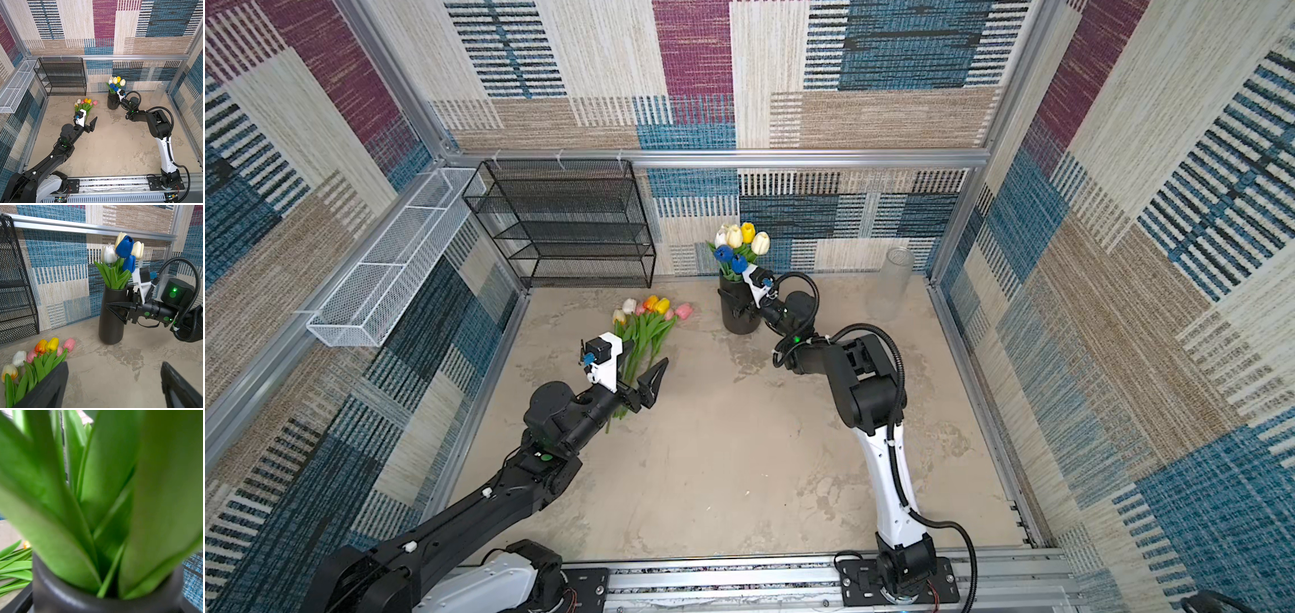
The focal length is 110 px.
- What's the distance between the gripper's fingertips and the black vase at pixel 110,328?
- 308 mm
